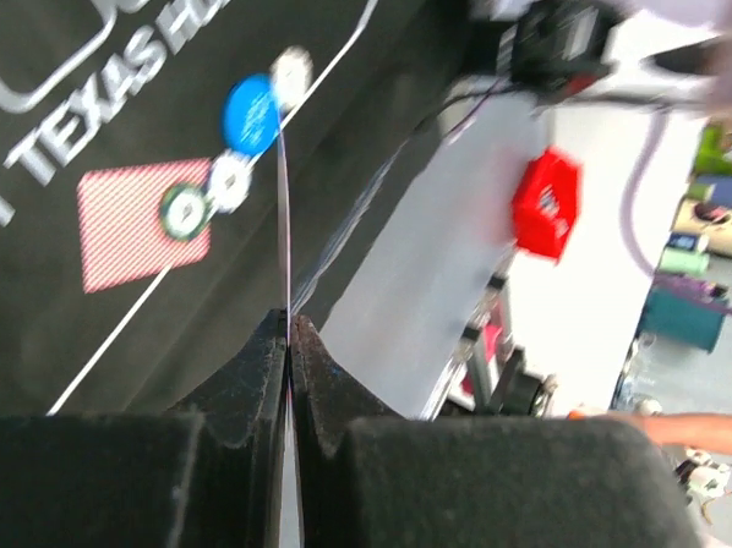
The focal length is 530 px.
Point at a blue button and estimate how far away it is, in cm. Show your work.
Location: (252, 110)
Edges: (251, 76), (251, 158)
Apparent size = 158 - 76 = 82 px
Real size ~ 5.2 cm
Distance = focal length * real size / apparent size = 530 * 5.2 / 82 = 33.6 cm
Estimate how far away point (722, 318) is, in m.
2.212
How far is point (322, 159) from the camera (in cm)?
42.9
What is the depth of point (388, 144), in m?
0.505
